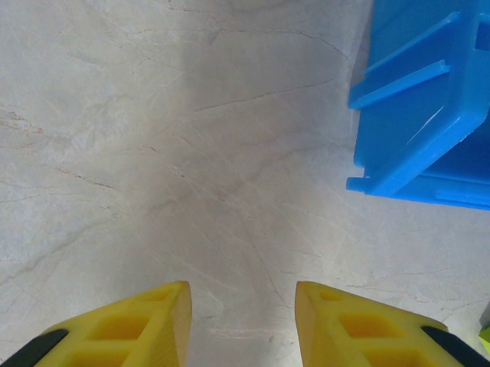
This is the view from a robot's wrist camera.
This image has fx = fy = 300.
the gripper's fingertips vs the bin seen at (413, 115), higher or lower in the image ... lower
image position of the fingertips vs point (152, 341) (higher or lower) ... higher
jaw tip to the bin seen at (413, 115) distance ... 0.122 m
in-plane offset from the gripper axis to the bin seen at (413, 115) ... 0.085 m right, 0.039 m up
